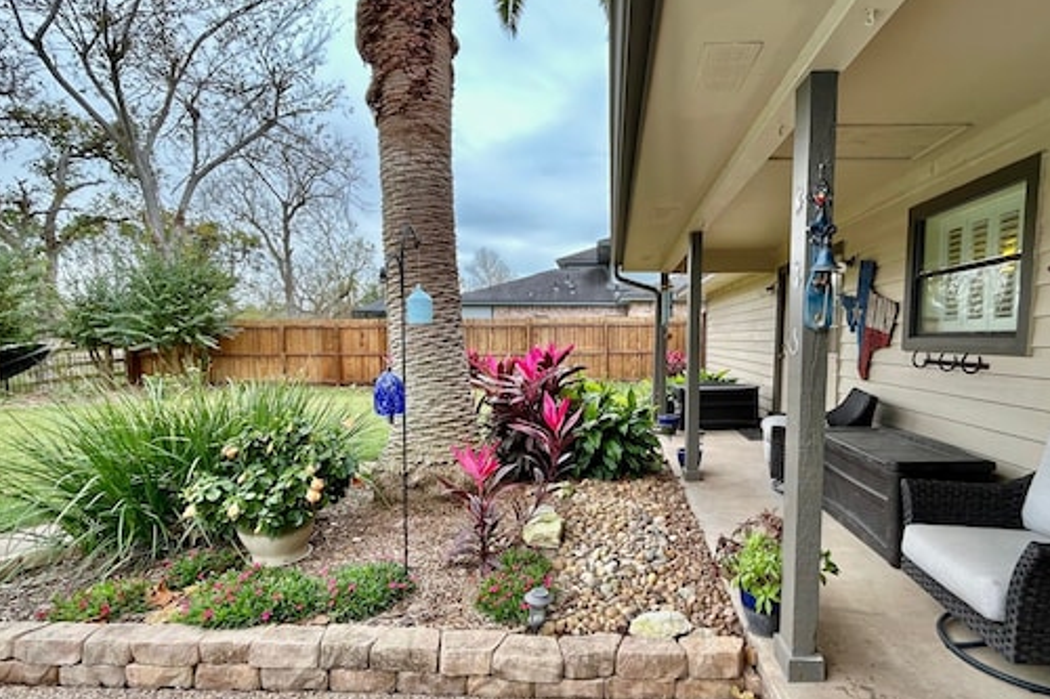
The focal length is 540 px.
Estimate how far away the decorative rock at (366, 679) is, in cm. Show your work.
Edges: (328, 681), (396, 681)
True span ≈ 27.3 cm
Span in the image = 396 − 328 = 68 px
Depth = focal length × true span / span in the image = 540 × 27.3 / 68 = 216.8 cm
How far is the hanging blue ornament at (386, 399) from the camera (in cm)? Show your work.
Edges: (389, 366), (389, 423)
True span ≈ 31.0 cm
Span in the image = 423 − 366 = 57 px
Depth = focal length × true span / span in the image = 540 × 31.0 / 57 = 293.7 cm
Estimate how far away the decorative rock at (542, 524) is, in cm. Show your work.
Edges: (543, 504), (543, 549)
True span ≈ 26.5 cm
Span in the image = 549 − 504 = 45 px
Depth = focal length × true span / span in the image = 540 × 26.5 / 45 = 318.0 cm
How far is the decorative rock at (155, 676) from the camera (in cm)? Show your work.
Edges: (125, 675), (192, 679)
True span ≈ 27.7 cm
Span in the image = √((192 − 125)² + (679 − 675)²) = 67 px
Depth = focal length × true span / span in the image = 540 × 27.7 / 67 = 223.3 cm
